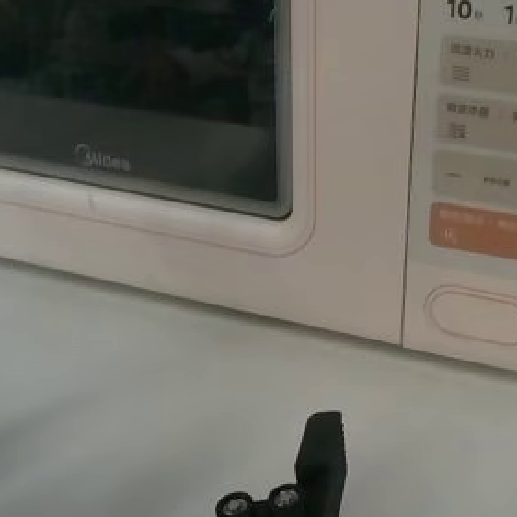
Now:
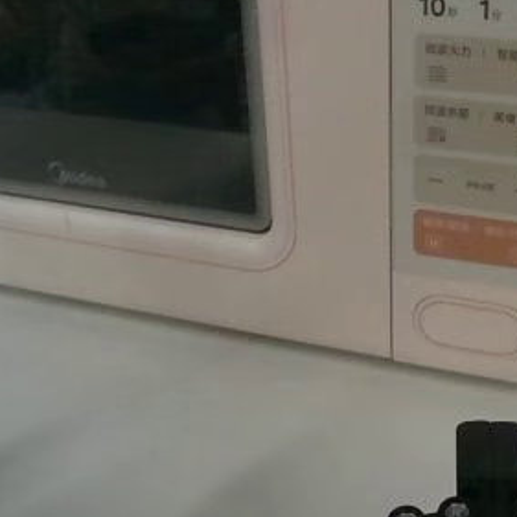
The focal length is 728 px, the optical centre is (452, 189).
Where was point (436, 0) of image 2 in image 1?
[464, 4]
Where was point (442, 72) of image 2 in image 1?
[465, 72]
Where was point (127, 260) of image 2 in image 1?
[148, 241]
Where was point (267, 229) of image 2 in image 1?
[287, 216]
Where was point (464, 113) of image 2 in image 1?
[484, 111]
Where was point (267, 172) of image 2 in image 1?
[290, 161]
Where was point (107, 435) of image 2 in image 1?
[127, 407]
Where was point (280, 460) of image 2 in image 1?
[294, 437]
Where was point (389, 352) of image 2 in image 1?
[399, 339]
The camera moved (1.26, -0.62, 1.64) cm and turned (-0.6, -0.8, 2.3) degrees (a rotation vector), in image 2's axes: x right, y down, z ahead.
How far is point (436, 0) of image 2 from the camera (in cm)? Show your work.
Match in image 1: (464, 4)
Lens distortion: small
With the camera's turn undone = (464, 4) rotated by (0.6, 0.8, -2.3) degrees = (467, -5)
Parallax in x = 467 - 436 = 31 px
Pixels from centre = 467 - 452 = 15 px
Depth = (focal length * move right - pixels from centre * move ahead) / parallax = (728 * 1.26 - 15 * 1.64) / 31 = (917.28 - 24.6) / 31 = 892.68 / 31 = 28.8 cm
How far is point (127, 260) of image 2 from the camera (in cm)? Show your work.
Match in image 1: (148, 241)
Lens distortion: small
With the camera's turn undone = (148, 241) rotated by (0.6, 0.8, -2.3) degrees = (162, 245)
Parallax in x = 162 - 127 = 35 px
Pixels from centre = 162 - 452 = -290 px
Depth = (focal length * move right - pixels from centre * move ahead) / parallax = (728 * 1.26 - (-290) * 1.64) / 35 = (917.28 - (-475.6)) / 35 = 1392.88 / 35 = 39.8 cm
